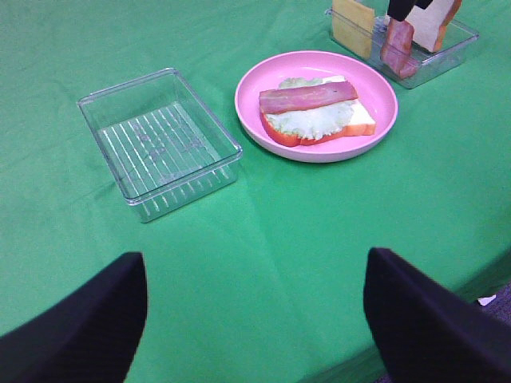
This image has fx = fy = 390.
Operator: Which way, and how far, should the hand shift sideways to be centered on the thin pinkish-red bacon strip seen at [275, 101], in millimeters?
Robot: 35 millimeters to the right.
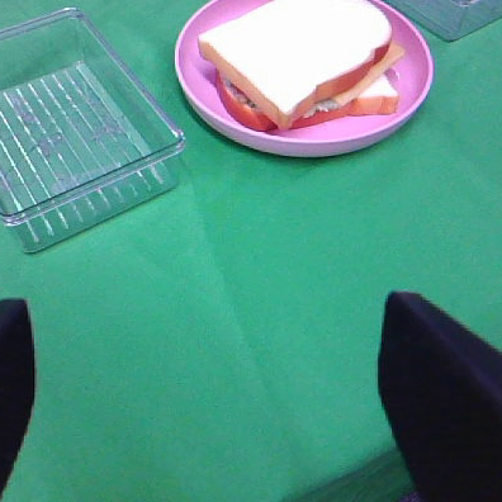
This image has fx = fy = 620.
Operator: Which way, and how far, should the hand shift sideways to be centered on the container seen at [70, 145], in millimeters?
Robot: 100 millimeters to the left.
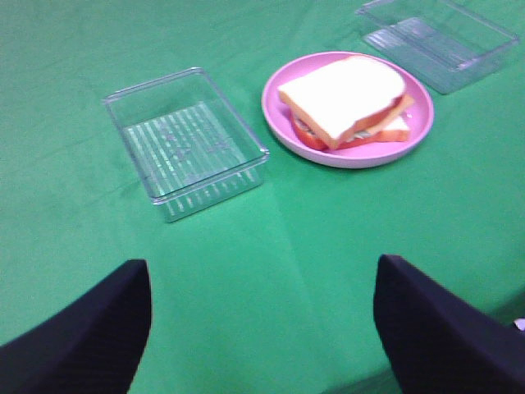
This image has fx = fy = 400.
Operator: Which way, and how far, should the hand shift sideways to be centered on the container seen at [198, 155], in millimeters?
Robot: 72 millimeters to the left.
